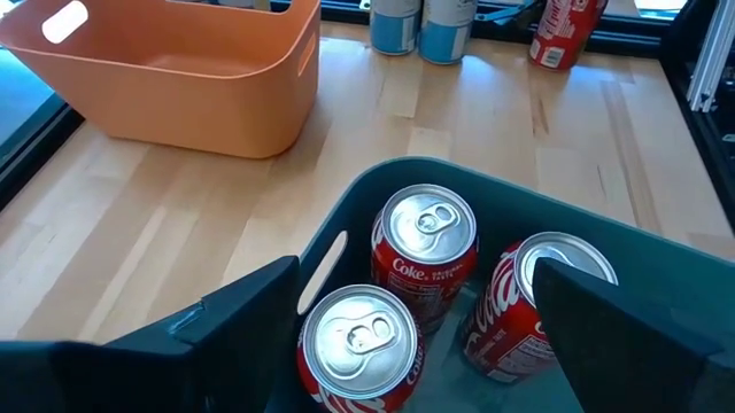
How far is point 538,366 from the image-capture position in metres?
0.22

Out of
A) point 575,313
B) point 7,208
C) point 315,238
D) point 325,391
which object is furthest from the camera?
point 7,208

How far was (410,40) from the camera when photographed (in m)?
0.50

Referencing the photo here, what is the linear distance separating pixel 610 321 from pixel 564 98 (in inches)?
18.58

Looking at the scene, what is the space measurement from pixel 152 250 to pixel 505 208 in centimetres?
30.7

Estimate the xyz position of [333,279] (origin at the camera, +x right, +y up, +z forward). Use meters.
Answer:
(-0.026, -0.048, 0.258)

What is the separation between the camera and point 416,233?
8.36 inches

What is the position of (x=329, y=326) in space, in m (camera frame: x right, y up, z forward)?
(-0.021, -0.059, 0.187)

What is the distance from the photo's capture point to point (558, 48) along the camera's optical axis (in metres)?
0.47

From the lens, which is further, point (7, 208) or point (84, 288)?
point (7, 208)

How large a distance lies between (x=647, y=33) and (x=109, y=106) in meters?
0.69

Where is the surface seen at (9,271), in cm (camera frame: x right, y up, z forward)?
(-31.9, -5.4, 32.5)

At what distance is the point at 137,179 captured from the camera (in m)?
0.39

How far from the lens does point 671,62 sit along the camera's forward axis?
1.674 ft

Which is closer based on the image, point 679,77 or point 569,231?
point 569,231

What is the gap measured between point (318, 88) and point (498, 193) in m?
0.31

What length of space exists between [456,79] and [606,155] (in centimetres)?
20.1

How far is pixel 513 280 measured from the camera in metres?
0.20

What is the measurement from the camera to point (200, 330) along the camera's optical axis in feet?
0.21

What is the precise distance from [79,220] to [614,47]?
2.258 ft

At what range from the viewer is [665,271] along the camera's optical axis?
0.749 feet

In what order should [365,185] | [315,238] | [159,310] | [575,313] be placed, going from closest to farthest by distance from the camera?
[575,313]
[315,238]
[365,185]
[159,310]

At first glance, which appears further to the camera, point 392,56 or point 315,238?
point 392,56
